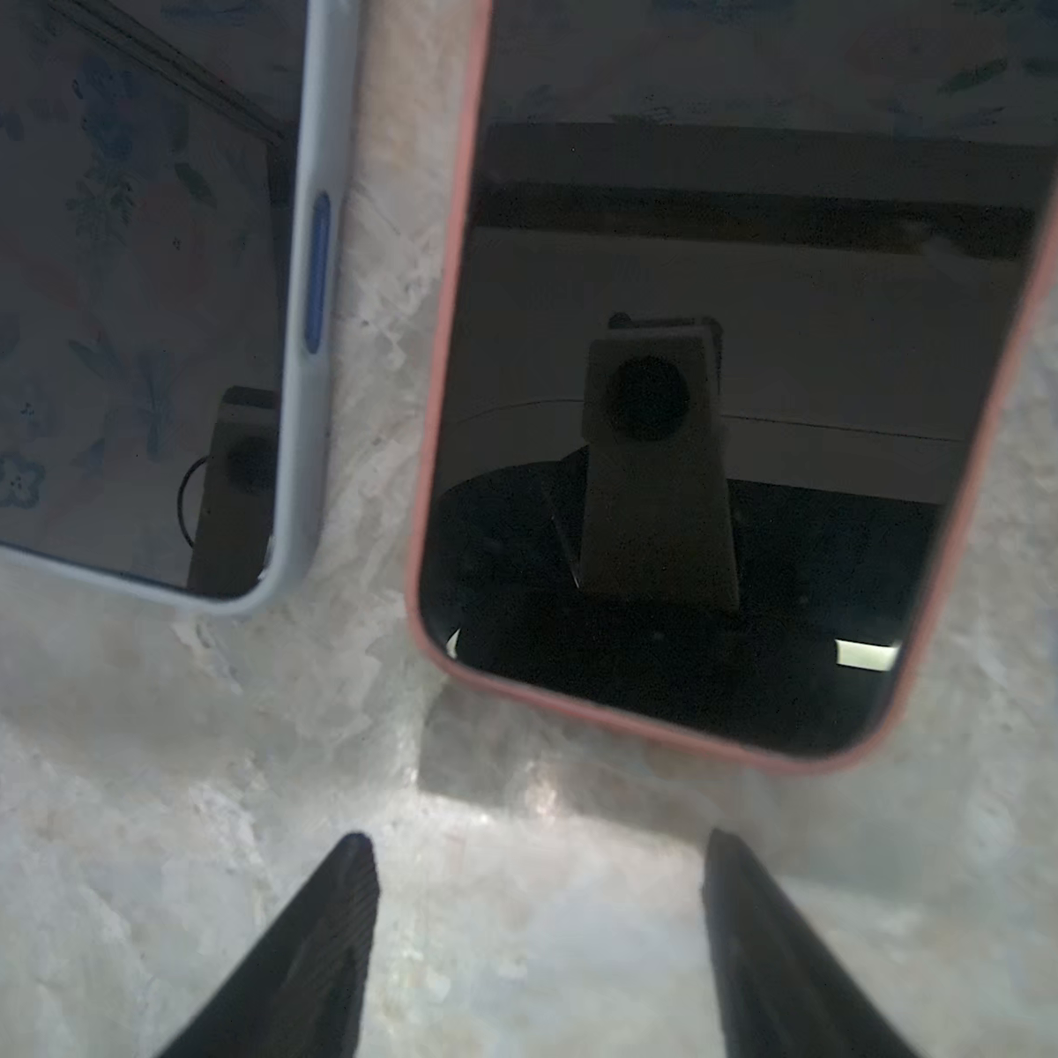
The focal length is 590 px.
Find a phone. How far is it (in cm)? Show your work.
Pixel: (769, 192)
Edge pixels: (439, 322), (1002, 390)
Size in the image = sqrt((1002 - 439)^2 + (390 - 322)^2) = 567 px
Real size: about 7.3 cm
Distance = focal length * real size / size in the image = 590 * 7.3 / 567 = 7.6 cm
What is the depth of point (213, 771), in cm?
11.6
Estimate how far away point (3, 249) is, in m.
0.092
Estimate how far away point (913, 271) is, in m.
0.072
